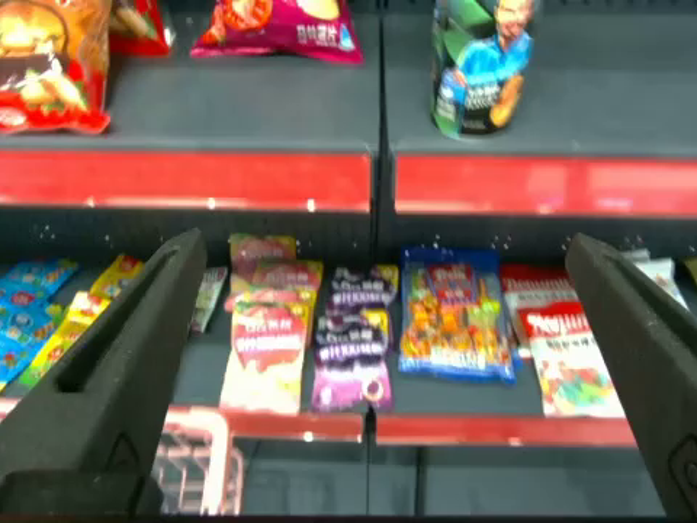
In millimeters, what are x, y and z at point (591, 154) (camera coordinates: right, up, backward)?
(164, 72, -317)

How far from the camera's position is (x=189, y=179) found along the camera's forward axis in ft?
1.138

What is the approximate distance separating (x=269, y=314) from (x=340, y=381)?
14.4 centimetres

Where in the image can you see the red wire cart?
[212, 464]

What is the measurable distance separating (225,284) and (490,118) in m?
0.574

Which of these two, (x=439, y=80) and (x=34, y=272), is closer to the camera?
(x=439, y=80)

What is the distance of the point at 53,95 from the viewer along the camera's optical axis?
355 mm

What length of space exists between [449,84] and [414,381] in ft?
1.433

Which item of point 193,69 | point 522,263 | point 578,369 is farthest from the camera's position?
point 522,263

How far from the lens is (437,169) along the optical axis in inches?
13.00

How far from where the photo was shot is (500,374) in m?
0.634

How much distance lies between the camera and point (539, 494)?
3.088ft

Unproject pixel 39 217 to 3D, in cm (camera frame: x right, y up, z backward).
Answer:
(-50.2, 7.2, -77.4)

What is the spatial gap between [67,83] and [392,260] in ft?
1.846

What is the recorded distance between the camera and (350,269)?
2.610ft

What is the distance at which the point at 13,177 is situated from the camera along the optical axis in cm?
36.3

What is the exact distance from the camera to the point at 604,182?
0.323 metres

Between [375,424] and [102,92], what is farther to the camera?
[375,424]
